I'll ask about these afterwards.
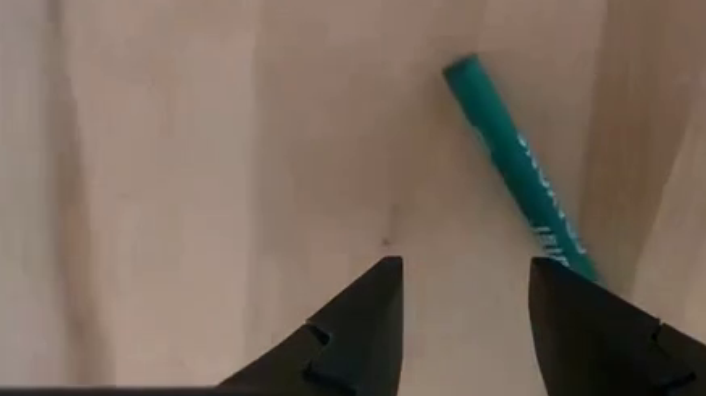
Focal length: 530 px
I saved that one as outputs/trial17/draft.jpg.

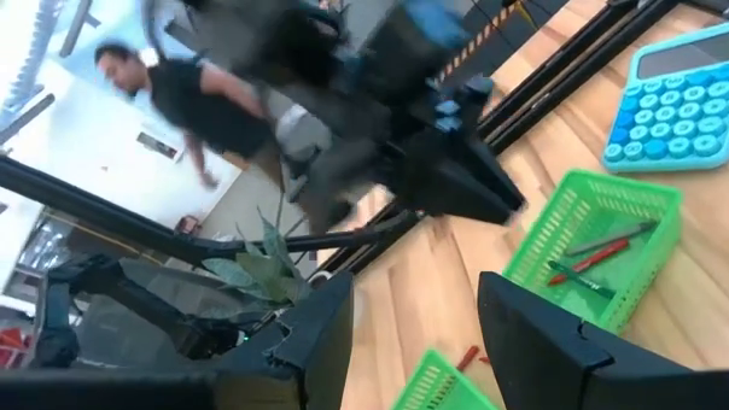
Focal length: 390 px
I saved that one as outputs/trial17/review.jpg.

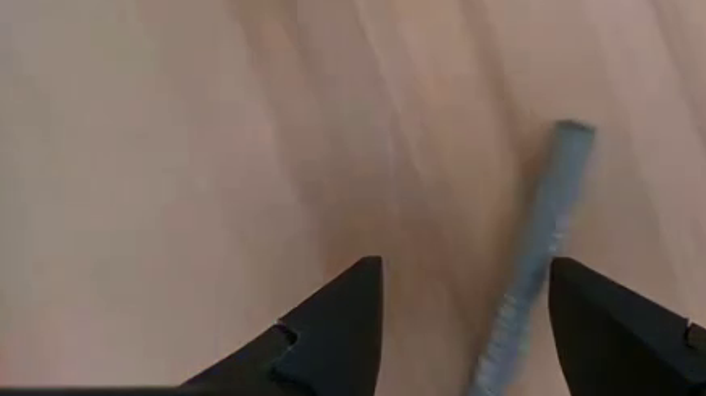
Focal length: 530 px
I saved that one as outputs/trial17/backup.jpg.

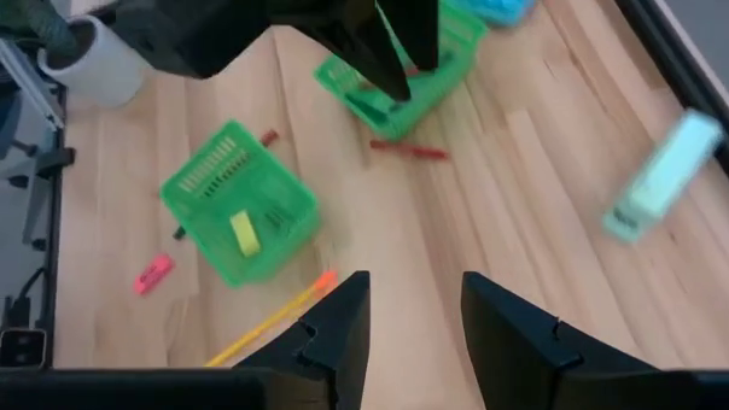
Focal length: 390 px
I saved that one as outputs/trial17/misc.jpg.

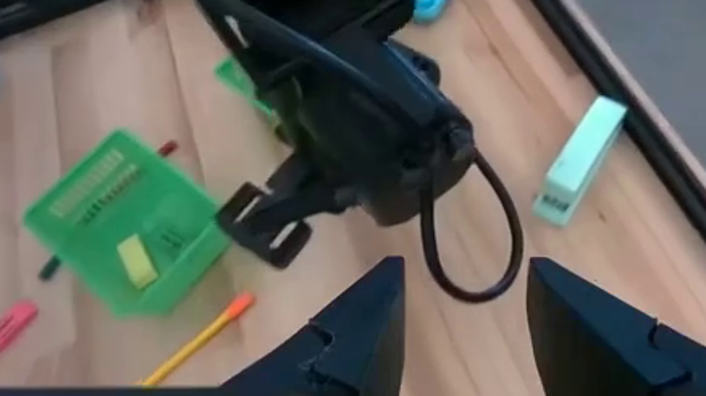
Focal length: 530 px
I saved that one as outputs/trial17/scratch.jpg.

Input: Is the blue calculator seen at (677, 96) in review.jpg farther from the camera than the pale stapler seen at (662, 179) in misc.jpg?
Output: Yes.
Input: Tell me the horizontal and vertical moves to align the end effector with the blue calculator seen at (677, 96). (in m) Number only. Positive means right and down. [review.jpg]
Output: [+0.283, -0.036]
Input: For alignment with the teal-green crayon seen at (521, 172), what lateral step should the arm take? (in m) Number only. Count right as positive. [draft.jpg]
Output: +0.011
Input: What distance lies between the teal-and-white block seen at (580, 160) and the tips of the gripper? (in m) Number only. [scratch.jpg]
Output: 0.343
